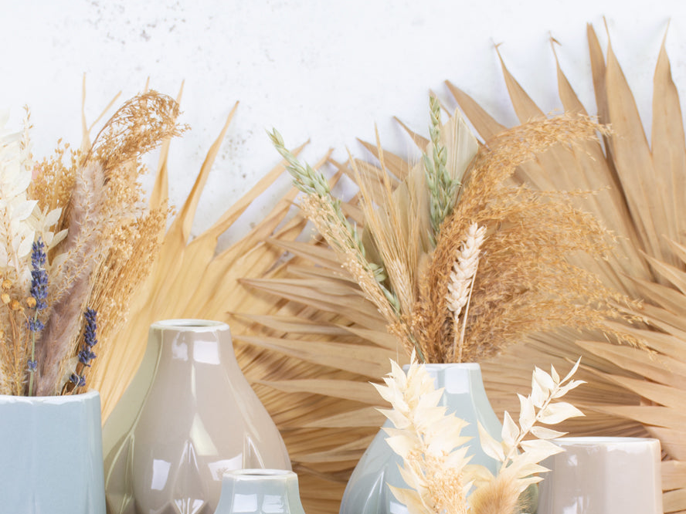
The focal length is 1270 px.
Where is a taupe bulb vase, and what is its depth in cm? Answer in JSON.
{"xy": [178, 449], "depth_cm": 65.1}
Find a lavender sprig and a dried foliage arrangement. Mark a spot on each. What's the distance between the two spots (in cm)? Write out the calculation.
Lavender sprig: pixel (37, 302), depth ≈ 60.6 cm
Dried foliage arrangement: pixel (470, 244), depth ≈ 60.8 cm
Difference across the image ≈ 20.9 cm
Depth difference = 60.8 - 60.6 = 0.2 cm
Straight-line distance = √(difference across the image² + depth difference²) = √(20.9² + 0.2²) = 20.9 cm
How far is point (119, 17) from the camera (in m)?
0.831
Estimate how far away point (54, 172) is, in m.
0.649
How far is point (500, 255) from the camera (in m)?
0.644
